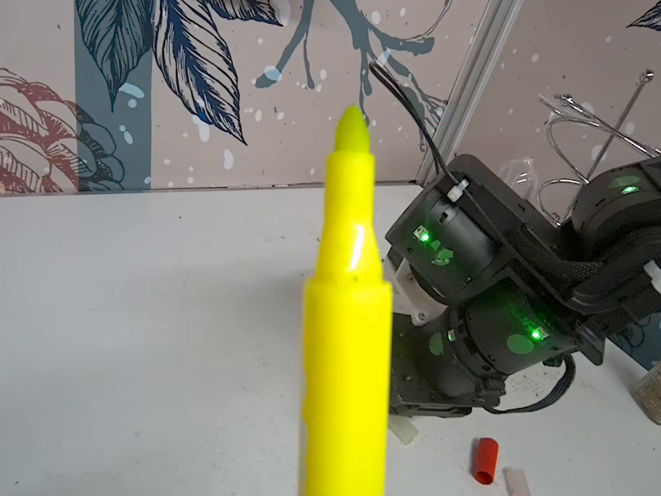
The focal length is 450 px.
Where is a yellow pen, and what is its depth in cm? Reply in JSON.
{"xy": [348, 311], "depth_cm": 6.5}
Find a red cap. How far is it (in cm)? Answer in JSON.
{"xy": [484, 456], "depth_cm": 39.2}
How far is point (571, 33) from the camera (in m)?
0.706
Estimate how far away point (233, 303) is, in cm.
46.4
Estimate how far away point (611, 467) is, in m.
0.454
